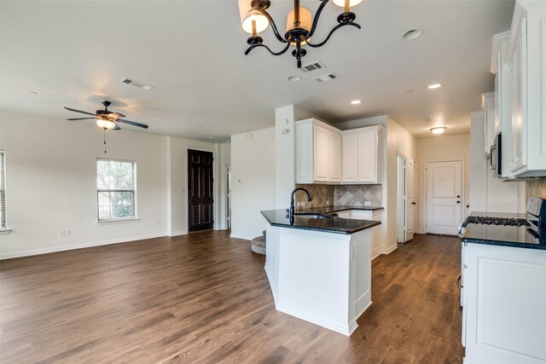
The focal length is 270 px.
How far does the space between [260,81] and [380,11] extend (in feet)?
5.69

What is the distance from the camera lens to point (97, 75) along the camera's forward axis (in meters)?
3.31

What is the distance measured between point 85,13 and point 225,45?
1150mm

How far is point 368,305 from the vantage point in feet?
9.48

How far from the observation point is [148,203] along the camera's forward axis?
6996mm

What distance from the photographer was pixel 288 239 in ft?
9.16

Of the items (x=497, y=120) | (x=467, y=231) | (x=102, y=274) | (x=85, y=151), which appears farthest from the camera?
(x=85, y=151)

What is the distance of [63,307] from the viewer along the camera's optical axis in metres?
2.96

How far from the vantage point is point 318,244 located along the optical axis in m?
2.57

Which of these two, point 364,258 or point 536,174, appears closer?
point 536,174

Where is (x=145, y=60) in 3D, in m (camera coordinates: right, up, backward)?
(-1.41, 1.34, -2.96)

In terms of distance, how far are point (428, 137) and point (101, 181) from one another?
8.63 metres

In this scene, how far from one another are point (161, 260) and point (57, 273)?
1.50 meters

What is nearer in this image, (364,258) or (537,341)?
(537,341)

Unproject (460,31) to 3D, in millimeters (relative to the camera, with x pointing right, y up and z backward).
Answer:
(1670, 1346, -2377)

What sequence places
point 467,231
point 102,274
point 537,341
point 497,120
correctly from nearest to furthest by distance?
point 537,341, point 467,231, point 497,120, point 102,274

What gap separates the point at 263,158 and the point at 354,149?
2262 mm

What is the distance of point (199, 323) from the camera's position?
2.59m

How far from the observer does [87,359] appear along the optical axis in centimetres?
206

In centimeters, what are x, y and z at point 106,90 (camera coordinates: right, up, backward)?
(-240, 132, -384)

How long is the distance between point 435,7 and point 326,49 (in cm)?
97

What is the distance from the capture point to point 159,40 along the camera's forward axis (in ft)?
8.34

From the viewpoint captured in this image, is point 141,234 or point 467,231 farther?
point 141,234
